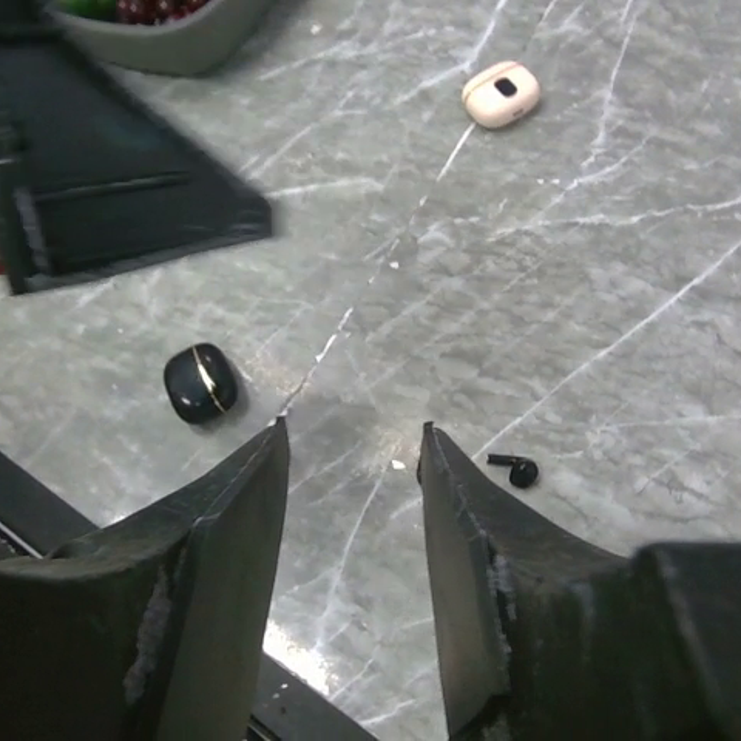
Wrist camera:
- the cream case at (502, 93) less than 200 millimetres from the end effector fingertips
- nope
